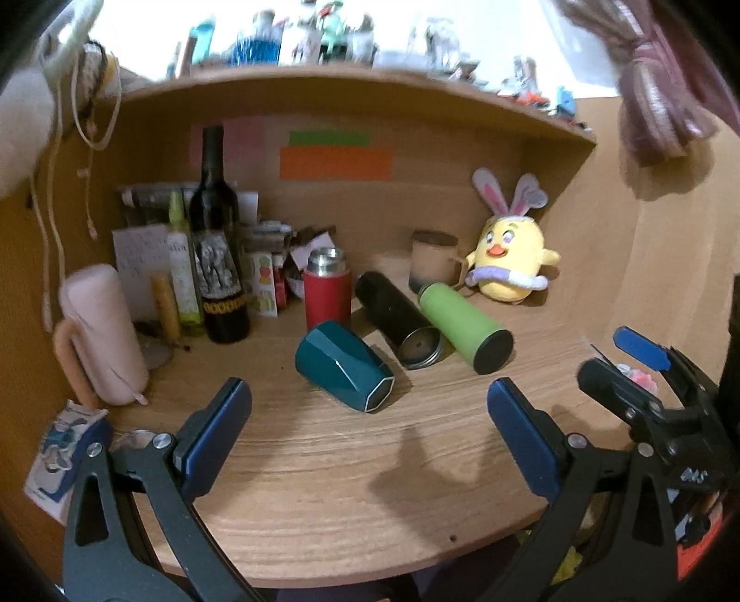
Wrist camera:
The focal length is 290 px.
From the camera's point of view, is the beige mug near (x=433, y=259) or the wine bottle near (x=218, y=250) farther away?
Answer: the beige mug
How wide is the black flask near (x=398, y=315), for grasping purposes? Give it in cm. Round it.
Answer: 6 cm
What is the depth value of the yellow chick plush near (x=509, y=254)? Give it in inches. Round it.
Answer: 19 in
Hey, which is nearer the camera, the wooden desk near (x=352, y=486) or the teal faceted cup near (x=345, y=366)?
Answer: the wooden desk
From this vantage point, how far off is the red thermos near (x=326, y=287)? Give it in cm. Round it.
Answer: 34 cm
